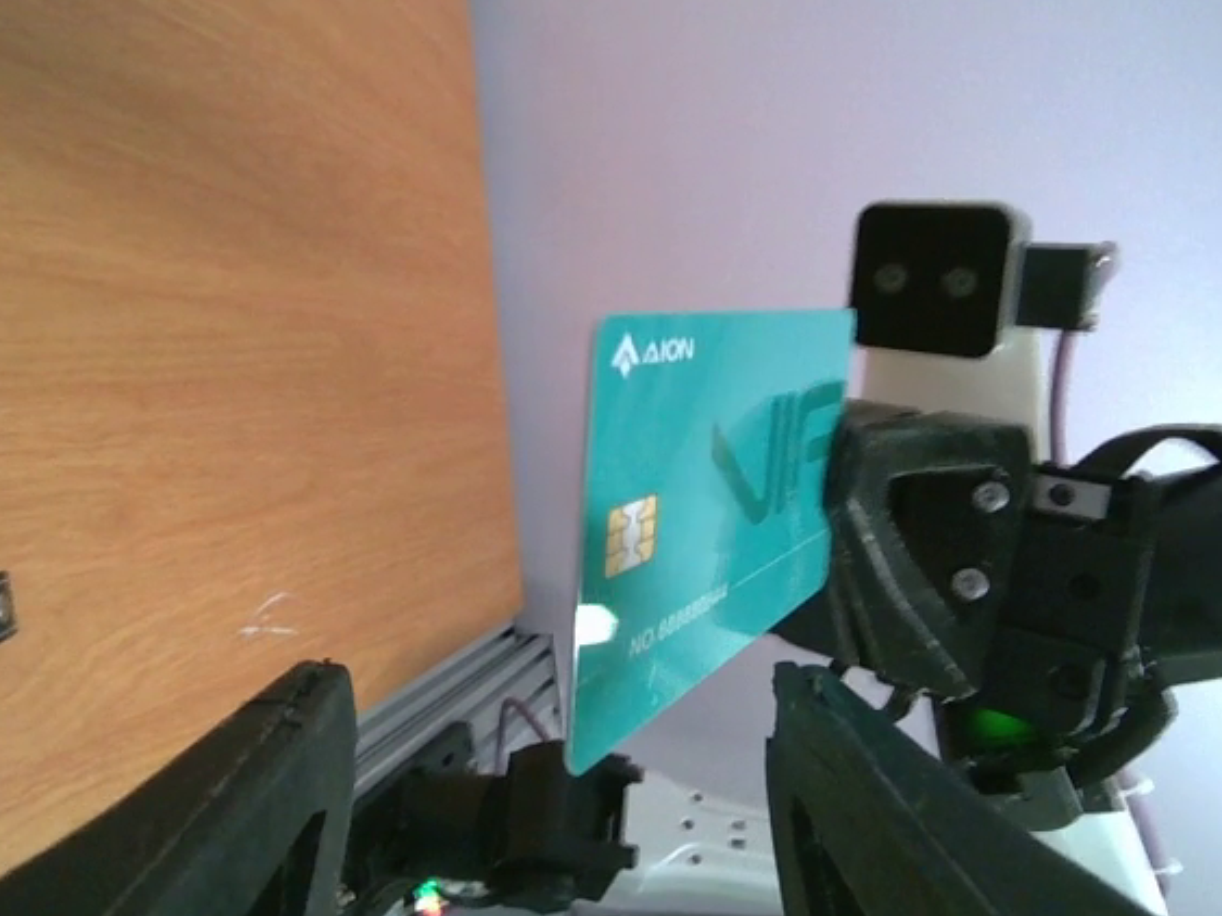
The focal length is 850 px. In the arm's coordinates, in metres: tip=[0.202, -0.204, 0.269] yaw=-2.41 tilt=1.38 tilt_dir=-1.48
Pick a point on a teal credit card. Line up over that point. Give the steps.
Teal credit card: at (715, 404)
Spot straight below the gripper: (561, 709)
Gap right in the image ≈ 0.008 m
Gap up in the image ≈ 0.040 m
Image right, in the arm's axes = (cos(yaw), sin(yaw)) = (cos(-2.41), sin(-2.41)) = (-0.744, -0.668)
Image up, in the arm's axes = (-sin(yaw), cos(yaw)) = (0.668, -0.744)
Move = gap right × image right + gap up × image up = 0.008 × (-0.744, -0.668) + 0.040 × (0.668, -0.744) = (0.021, -0.035) m
Goal = tip + move = (0.202, -0.204) + (0.021, -0.035) = (0.223, -0.239) m
Distance to move = √(0.021² + (-0.035)²) = 0.041 m
Lined up before moving (within 0.02 m)? 0.041 ≥ 0.02, so no
